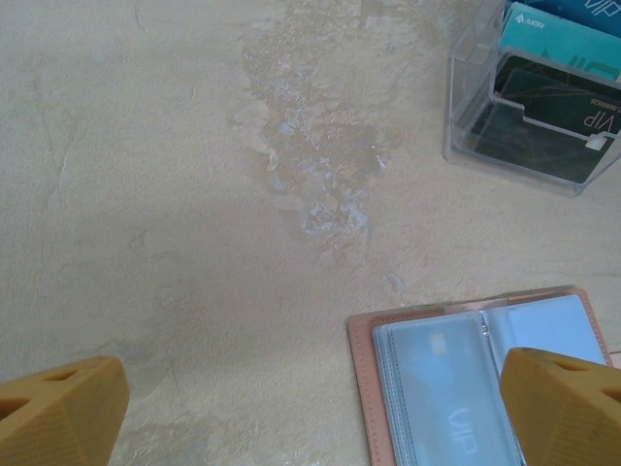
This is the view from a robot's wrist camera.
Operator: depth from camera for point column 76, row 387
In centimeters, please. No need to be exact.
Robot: It's roughly 8 centimeters from the lens.
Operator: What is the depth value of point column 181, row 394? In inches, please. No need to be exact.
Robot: 7 inches.
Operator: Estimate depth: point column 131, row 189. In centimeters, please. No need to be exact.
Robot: It's 21 centimeters away.
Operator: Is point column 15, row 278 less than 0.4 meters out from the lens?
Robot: yes
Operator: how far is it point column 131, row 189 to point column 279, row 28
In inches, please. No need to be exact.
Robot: ~6 inches
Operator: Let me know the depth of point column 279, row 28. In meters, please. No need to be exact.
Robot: 0.26 meters, roughly.
